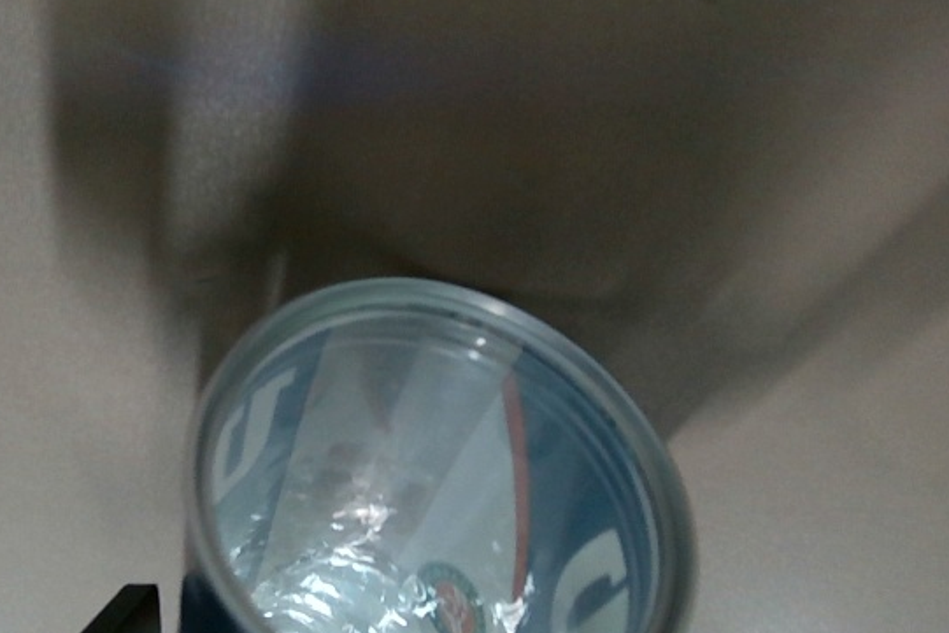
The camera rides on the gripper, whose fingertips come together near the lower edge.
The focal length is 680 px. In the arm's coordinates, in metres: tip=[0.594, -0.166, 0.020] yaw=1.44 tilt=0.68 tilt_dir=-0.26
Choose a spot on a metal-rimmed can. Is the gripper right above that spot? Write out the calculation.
Metal-rimmed can: at (439, 583)
Going straight down, the gripper lands at: (363, 614)
Offset right in the picture ≈ 0.018 m
Offset up in the picture ≈ 0.014 m
Picture right, in the arm's axes = (cos(yaw), sin(yaw)) = (cos(1.44), sin(1.44)) = (0.130, 0.991)
Picture up, in the arm's axes = (-sin(yaw), cos(yaw)) = (-0.991, 0.130)
Move = offset right × picture right + offset up × picture up = 0.018 × (0.130, 0.991) + 0.014 × (-0.991, 0.130) = (-0.012, 0.020) m
Goal = tip + move = (0.594, -0.166) + (-0.012, 0.020) = (0.582, -0.146) m
Distance to move = √((-0.012)² + 0.020²) = 0.023 m
Lined up (within 0.02 m)? 0.023 ≥ 0.02, so no
